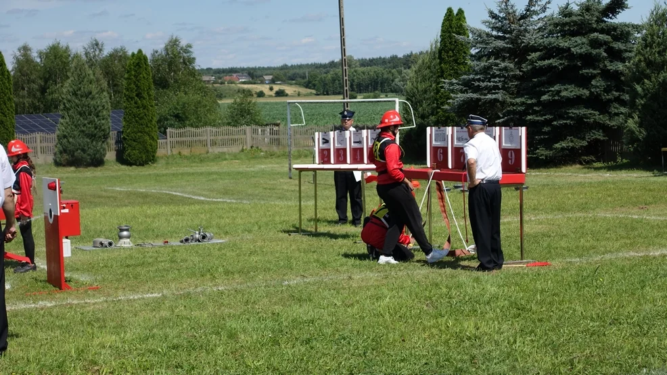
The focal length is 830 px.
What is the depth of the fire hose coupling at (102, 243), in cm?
1418.0
